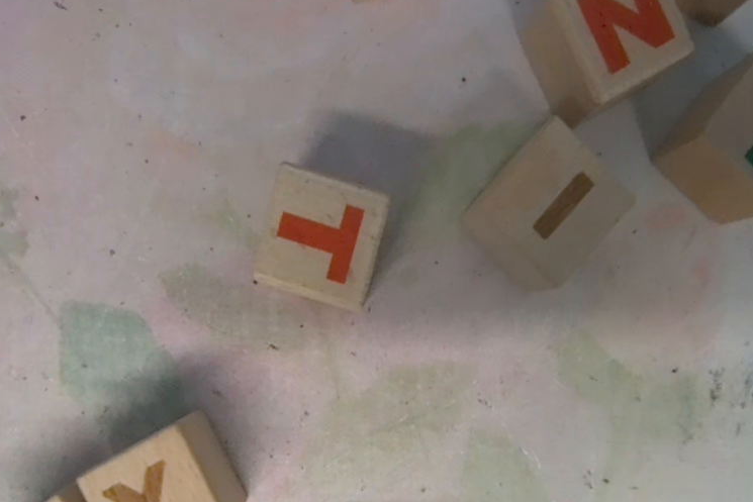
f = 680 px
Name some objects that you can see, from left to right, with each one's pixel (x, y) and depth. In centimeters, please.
1. wooden letter block: [322, 238], 17.4 cm
2. wooden letter block: [548, 209], 17.5 cm

